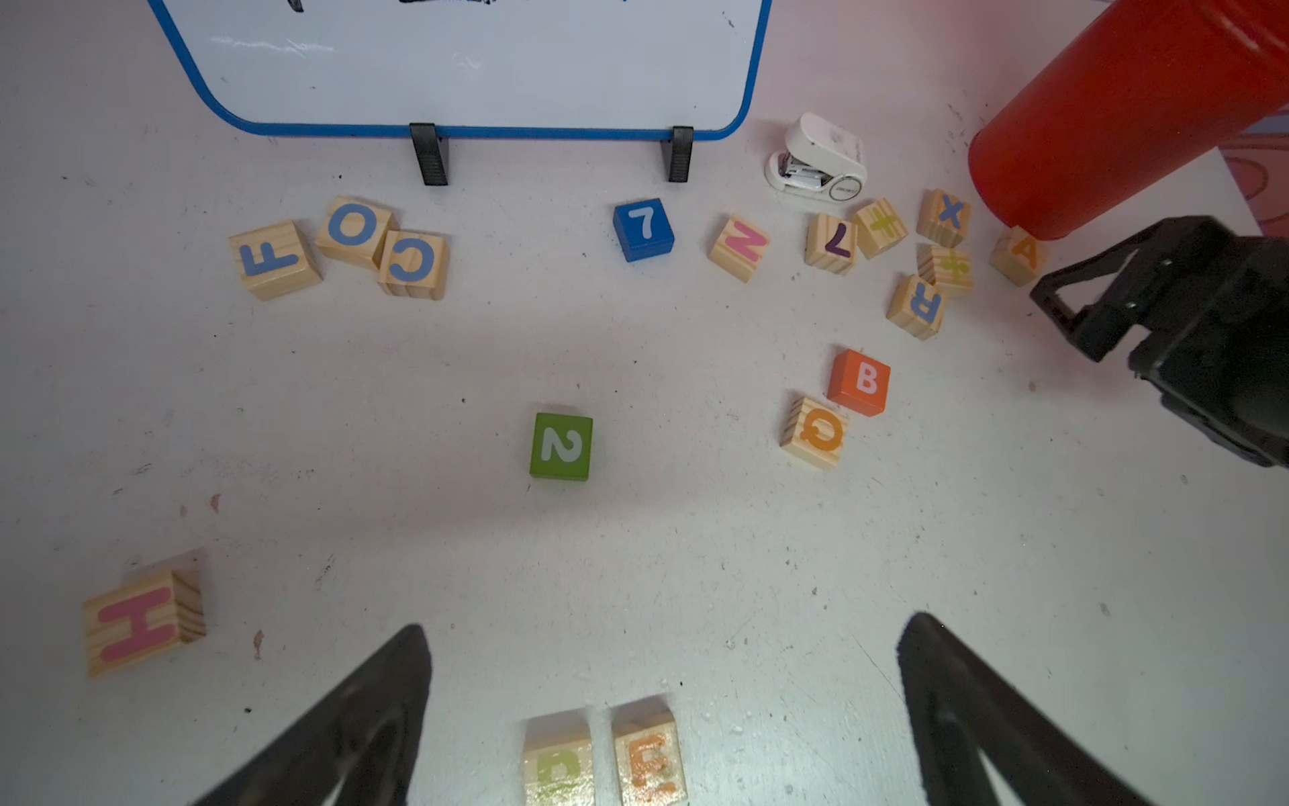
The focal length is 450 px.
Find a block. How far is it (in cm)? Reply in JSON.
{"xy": [141, 619], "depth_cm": 18.1}
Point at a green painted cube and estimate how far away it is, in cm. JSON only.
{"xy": [561, 434], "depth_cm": 23.1}
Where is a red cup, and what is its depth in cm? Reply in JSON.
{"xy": [1175, 71], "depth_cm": 25.4}
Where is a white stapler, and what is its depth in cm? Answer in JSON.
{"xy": [821, 169], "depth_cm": 30.3}
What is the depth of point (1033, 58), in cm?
42.0
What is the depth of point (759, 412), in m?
0.27
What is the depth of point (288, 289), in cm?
23.5
